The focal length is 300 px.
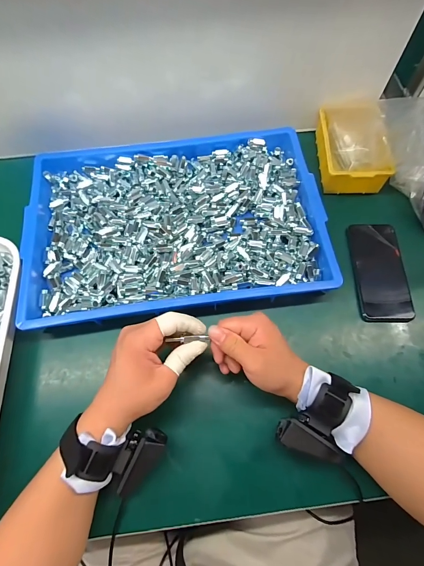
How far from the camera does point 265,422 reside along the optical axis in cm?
36.0

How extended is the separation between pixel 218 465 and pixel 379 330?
27.8cm

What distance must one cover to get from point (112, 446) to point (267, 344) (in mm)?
185

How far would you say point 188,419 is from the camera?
1.225 feet

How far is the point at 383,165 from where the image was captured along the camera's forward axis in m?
0.455

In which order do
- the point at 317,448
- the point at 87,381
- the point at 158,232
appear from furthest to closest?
the point at 158,232, the point at 87,381, the point at 317,448

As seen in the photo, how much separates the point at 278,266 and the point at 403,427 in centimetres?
23.0

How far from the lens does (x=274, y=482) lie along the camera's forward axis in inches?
13.23

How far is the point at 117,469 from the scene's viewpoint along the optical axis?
1.008ft

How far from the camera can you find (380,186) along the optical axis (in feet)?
1.551

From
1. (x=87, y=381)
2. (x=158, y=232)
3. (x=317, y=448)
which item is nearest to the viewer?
(x=317, y=448)

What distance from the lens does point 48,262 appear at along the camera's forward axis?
0.434 meters

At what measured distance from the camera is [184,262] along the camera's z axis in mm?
428

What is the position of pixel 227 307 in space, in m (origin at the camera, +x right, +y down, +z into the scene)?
(0.022, 0.036, 0.421)

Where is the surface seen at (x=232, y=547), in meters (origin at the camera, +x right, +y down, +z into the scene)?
(0.030, 0.381, 0.421)

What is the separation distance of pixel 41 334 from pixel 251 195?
0.368 metres

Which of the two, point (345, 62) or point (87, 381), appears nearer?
point (87, 381)

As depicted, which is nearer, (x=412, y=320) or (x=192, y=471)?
(x=192, y=471)

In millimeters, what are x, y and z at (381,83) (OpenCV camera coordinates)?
(273, -320, 478)

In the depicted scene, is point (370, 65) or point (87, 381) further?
point (370, 65)

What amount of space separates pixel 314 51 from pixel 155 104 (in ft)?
0.961

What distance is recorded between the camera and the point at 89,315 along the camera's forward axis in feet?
1.302

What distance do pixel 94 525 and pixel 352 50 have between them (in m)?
0.709
